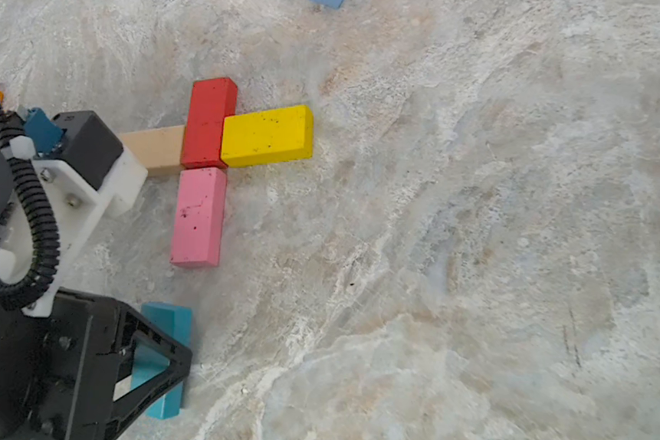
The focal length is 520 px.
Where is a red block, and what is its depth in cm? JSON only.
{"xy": [209, 120], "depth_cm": 36.3}
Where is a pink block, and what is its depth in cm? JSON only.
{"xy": [198, 216], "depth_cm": 34.0}
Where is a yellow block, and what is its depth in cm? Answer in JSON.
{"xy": [267, 136], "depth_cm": 34.3}
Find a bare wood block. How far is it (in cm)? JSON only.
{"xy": [155, 147], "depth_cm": 37.0}
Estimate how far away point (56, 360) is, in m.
0.219
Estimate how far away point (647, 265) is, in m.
0.262
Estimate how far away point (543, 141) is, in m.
0.299
